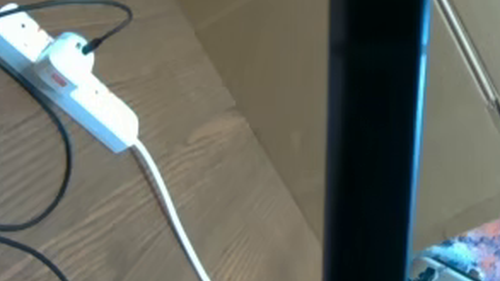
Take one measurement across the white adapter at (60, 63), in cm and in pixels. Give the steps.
Actual size ~ 19.1 cm
Edge pixels: (4, 17), (137, 127)
Size in pixels = sqrt((137 - 4)**2 + (127 - 17)**2) = 173 px
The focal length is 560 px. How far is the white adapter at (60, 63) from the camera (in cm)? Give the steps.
Depth = focal length * actual size / size in pixels = 560 * 19.1 / 173 = 61.8 cm
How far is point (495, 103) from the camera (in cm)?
102.5
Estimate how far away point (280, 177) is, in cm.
110.6
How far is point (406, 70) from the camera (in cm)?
5.7
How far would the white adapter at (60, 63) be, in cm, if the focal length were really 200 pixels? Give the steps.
Depth = focal length * actual size / size in pixels = 200 * 19.1 / 173 = 22.1 cm
